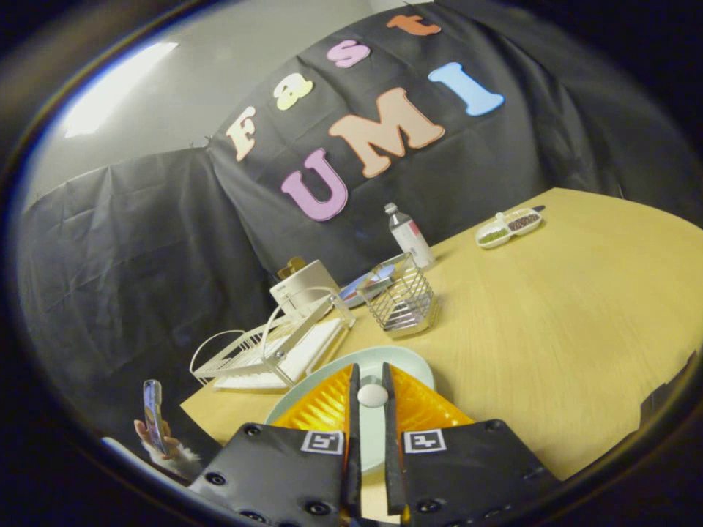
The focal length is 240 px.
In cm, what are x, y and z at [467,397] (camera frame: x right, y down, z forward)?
(8.7, 11.8, 14.1)

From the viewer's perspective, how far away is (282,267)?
1220 mm

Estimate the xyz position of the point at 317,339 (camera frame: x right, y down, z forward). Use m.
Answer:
(-0.072, 0.176, 0.466)

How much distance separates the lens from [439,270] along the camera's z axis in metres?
0.490

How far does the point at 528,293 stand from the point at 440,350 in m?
0.125

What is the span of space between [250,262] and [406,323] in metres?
1.067

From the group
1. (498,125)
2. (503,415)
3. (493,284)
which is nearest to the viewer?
(503,415)

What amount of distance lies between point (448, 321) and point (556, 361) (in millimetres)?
168

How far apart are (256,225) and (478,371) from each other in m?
1.241

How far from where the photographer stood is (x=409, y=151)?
74.1 cm

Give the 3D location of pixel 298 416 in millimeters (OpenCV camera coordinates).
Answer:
(-26, 78, 85)

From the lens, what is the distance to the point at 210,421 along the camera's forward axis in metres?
0.325

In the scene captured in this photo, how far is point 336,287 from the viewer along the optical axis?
812 millimetres

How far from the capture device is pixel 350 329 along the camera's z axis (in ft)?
1.521

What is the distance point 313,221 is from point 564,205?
3.101 ft

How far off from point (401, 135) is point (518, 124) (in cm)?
41.2

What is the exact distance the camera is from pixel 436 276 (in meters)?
0.466

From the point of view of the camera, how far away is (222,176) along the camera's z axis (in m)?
1.173

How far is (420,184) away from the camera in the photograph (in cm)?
77.6

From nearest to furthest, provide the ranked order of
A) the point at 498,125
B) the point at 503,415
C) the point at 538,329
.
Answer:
the point at 503,415
the point at 538,329
the point at 498,125

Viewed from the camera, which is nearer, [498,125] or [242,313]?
[498,125]

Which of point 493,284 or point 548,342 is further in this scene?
point 493,284
